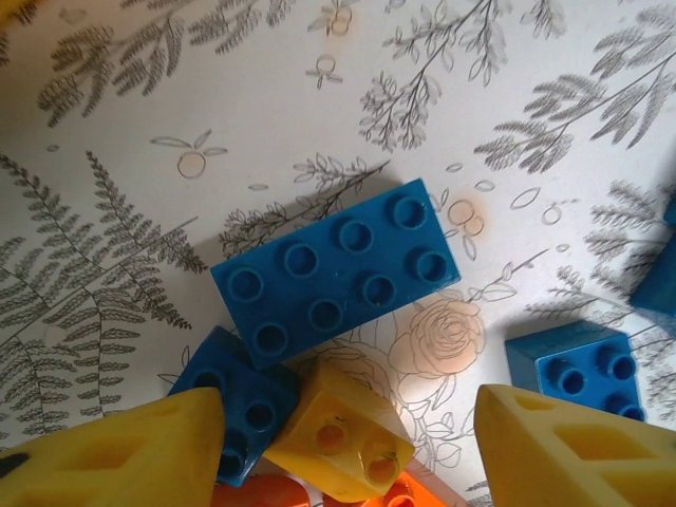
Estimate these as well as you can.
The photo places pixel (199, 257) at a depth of 129 millimeters.
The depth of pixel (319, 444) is 108 millimeters.
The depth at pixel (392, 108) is 132 millimeters.
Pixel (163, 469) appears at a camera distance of 65 millimeters.
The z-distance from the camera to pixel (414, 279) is 115 millimeters.
